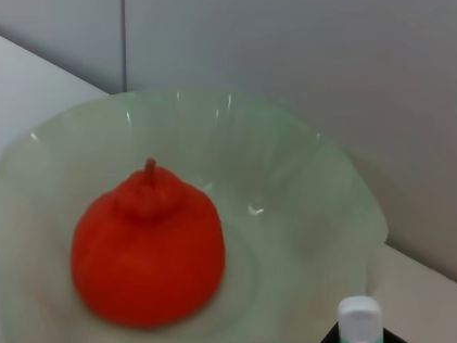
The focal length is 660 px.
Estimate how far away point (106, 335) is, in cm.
34.6
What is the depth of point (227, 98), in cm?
43.6
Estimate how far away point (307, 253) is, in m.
0.39
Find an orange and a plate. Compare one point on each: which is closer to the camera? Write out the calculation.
Orange: pixel (148, 252), depth ~ 33.2 cm
Plate: pixel (308, 176), depth ~ 40.8 cm
Comparison: 33.2 < 40.8
Answer: orange
